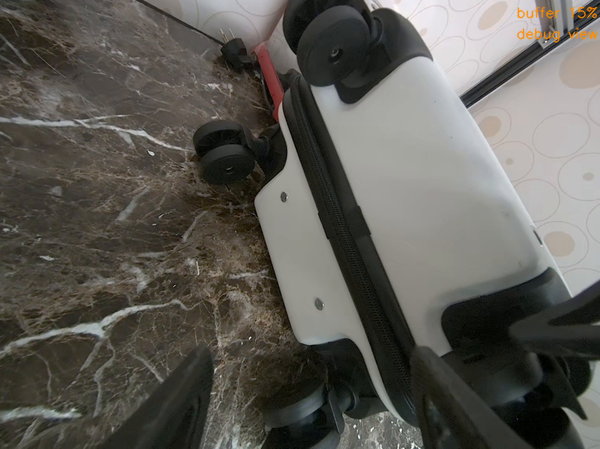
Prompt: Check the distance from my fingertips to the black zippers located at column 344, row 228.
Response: That's about 13.2 cm.

